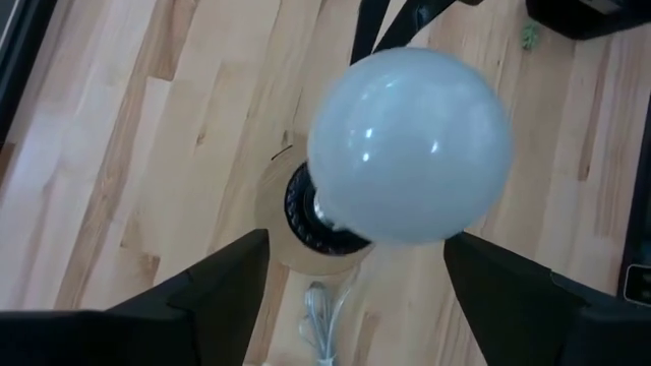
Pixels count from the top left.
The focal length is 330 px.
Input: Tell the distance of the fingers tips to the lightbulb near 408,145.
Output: about 0.042 m
